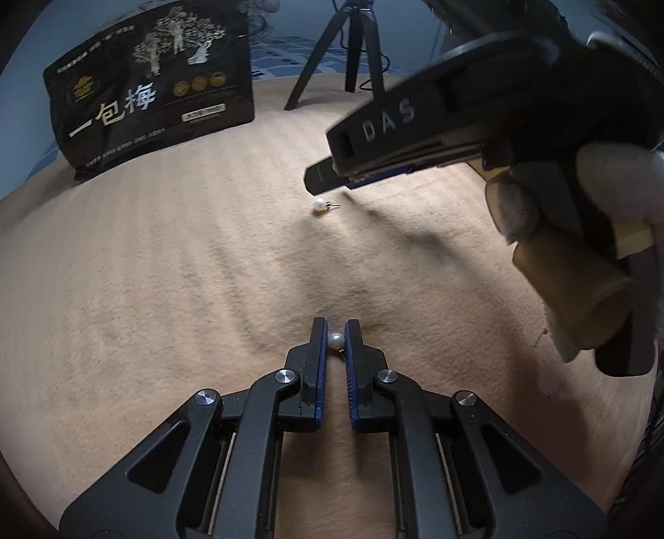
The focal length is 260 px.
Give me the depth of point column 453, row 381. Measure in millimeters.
roughly 110 mm
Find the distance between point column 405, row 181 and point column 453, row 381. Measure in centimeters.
roughly 15.6 cm
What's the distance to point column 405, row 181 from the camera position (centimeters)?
roughly 20.0 cm
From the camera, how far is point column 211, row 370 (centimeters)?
roughly 10.3 cm
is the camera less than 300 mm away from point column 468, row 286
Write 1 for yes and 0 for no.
1
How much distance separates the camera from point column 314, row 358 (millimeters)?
roughly 89 mm
